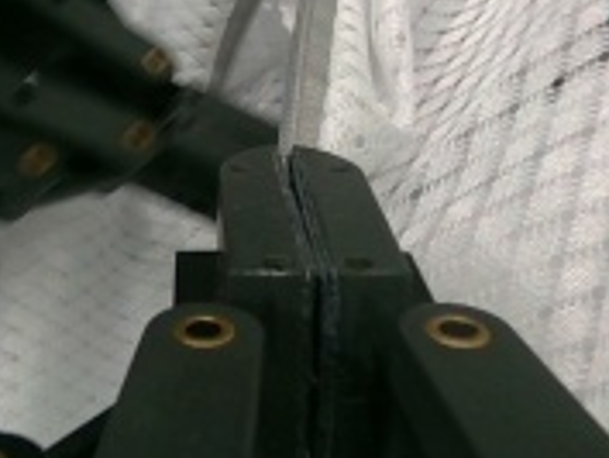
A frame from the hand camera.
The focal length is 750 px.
camera-to-spot at pixel (235,370) distance ... 3 inches
est. distance the spot at pixel (418,15) to the spot at pixel (235,370) ... 5 inches
distance from camera to the spot at pixel (208,332) ... 3 inches
real distance the spot at pixel (208,332) to the spot at pixel (46,411) ... 5 inches
the spot at pixel (418,15) camera distance ... 7 inches
